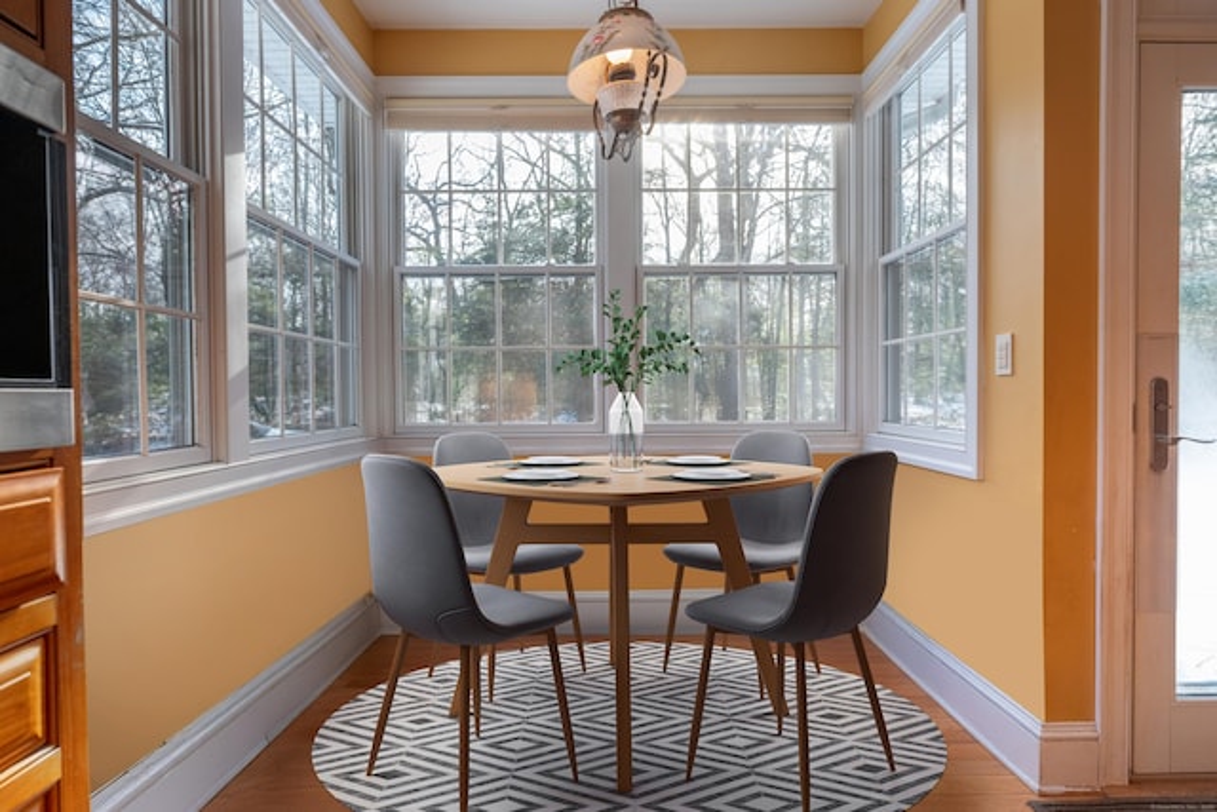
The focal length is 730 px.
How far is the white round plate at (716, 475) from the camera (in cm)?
230.9
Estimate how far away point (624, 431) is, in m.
2.555
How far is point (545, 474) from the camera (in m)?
2.293
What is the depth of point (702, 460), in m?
2.735
